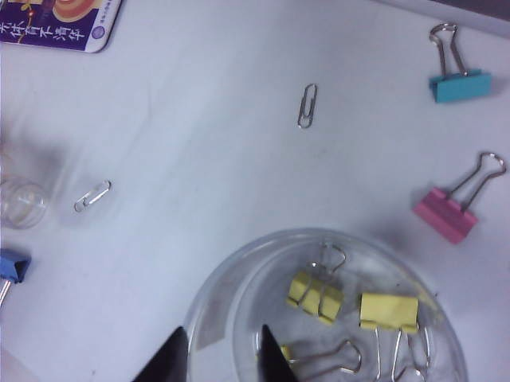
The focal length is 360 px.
After turning this image a quarter turn counterclockwise, is the purple card at column 56, row 21 above or below the teal clip at column 458, row 83?
below

If a cover slid in from the right edge of the image, would the teal clip at column 458, row 83 be hidden before or after the purple card at column 56, row 21?
before

Would the pink clip at column 446, row 212 be right of centre in a horizontally flipped copy of this image?
no

If a portrait-mode effect kept the foreground crisp and blurred the background, which of the teal clip at column 458, row 83 or the purple card at column 56, row 21 would end up blurrier?
the purple card

If a second camera were placed far out along the first camera's view direction, facing back at it, which object would it see as closer, the teal clip at column 458, row 83 or the purple card at column 56, row 21?
the purple card

